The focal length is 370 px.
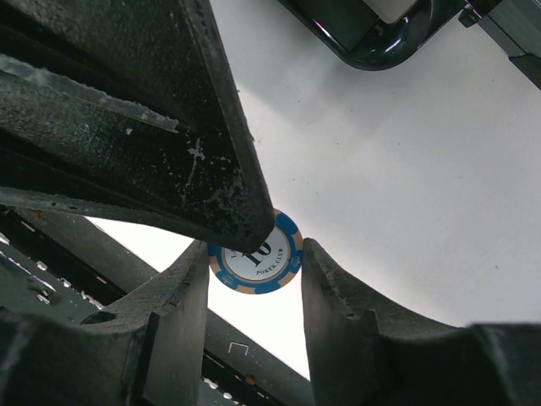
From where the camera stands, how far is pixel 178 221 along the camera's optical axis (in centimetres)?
8.3

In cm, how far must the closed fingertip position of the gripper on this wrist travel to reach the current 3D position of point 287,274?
1.8

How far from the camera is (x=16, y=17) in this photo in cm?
5.6

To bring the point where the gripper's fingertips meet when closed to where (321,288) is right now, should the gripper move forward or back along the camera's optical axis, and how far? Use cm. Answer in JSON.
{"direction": "back", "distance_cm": 5.6}

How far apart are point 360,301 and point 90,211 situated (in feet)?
0.203

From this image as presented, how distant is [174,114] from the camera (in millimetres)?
70

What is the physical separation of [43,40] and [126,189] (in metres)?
0.031

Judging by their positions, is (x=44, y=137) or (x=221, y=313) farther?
(x=221, y=313)

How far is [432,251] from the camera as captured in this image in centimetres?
23.4

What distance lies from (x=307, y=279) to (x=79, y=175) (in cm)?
7.4

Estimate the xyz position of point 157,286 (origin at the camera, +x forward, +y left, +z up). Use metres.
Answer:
(0.092, 0.029, -0.021)

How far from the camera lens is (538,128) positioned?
22.1 cm

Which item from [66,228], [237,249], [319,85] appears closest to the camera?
[237,249]

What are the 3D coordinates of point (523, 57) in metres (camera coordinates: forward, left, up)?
(0.192, -0.132, 0.076)

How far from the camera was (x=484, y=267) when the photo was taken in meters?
0.238

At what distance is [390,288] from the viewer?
0.781 feet

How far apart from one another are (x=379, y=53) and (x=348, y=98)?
0.031 m

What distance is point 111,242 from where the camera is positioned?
0.232 m

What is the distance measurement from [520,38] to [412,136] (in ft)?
0.224

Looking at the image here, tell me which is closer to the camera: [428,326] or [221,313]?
[428,326]

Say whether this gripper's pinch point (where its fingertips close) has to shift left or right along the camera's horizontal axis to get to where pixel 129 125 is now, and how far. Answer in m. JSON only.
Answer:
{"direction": "left", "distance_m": 0.021}

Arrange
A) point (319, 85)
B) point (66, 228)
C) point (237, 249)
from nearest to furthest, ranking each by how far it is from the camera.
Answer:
point (237, 249) < point (319, 85) < point (66, 228)

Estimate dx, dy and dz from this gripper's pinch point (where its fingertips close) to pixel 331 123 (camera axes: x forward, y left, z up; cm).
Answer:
(6.6, -4.1, 6.3)

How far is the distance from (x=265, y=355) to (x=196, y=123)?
0.215 m

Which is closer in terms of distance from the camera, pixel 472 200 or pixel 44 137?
pixel 44 137

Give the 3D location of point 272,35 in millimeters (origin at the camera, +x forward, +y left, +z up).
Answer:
(204, -1, 94)

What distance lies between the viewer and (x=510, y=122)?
0.219 metres
